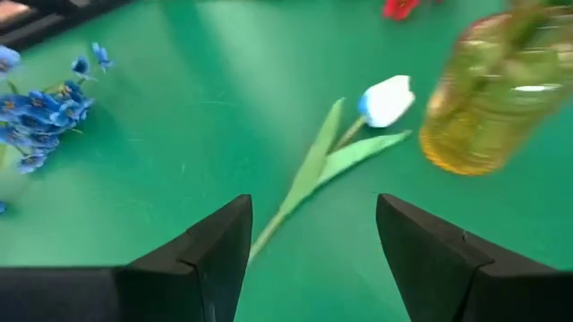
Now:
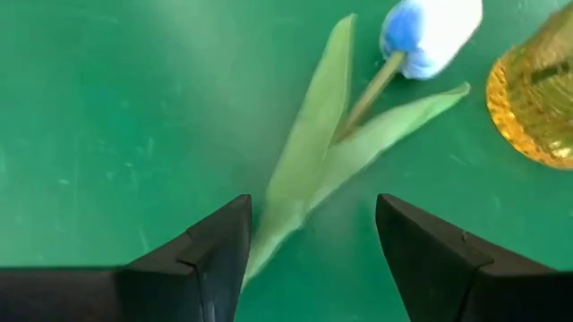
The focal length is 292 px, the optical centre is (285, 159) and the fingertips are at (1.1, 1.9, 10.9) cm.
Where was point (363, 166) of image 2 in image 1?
[344, 167]
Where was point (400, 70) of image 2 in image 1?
[366, 122]
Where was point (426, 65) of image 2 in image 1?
[378, 122]
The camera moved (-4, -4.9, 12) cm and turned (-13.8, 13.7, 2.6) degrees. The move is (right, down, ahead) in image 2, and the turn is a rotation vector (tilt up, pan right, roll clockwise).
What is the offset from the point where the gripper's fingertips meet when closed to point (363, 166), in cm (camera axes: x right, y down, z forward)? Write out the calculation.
Match in image 1: (344, 167)
Lens distortion: small
Corrected for the turn = (344, 167) rotated by (13.8, -13.7, -2.6) degrees = (272, 95)
Shift in x = 272 − 363 = -91 px
Pixels from centre = 272 − 285 = -13 px
Depth = (focal length × move right − pixels from centre × move ahead) / shift = (292 × (-4) − (-13) × 12) / (-91) = (-1168 − (-156)) / (-91) = -1012 / (-91) = 11.1 cm
Right of the camera = (x − centre x) × depth / focal length = (363 − 285) × 11.1 / 292 = 3.0 cm
Down from the camera = (y − centre y) × depth / focal length = (166 − 159) × 11.1 / 292 = 0.3 cm
From the fingertips = (right, down, depth) − fingertips = (3.0, 0.3, 11.1) − (1.1, 1.9, 10.9) = (1.9, -1.6, 0.2) cm
Between the fingers? maybe
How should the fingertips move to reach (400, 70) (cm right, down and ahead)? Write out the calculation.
Match in image 1: (366, 122)
Lens distortion: small
Corrected for the turn = (366, 122) rotated by (13.8, -13.7, -2.6) degrees = (293, 47)
Shift in x = 293 − 400 = -107 px
Pixels from centre = 293 − 285 = 8 px
Depth = (focal length × move right − pixels from centre × move ahead) / shift = (292 × (-4) − 8 × 12) / (-107) = (-1168 − 96) / (-107) = -1264 / (-107) = 11.8 cm
Right of the camera = (x − centre x) × depth / focal length = (400 − 285) × 11.8 / 292 = 4.6 cm
Down from the camera = (y − centre y) × depth / focal length = (70 − 159) × 11.8 / 292 = -3.6 cm
From the fingertips = (right, down, depth) − fingertips = (4.6, -3.6, 11.8) − (1.1, 1.9, 10.9) = (3.5, -5.5, 0.9) cm
Between the fingers? no
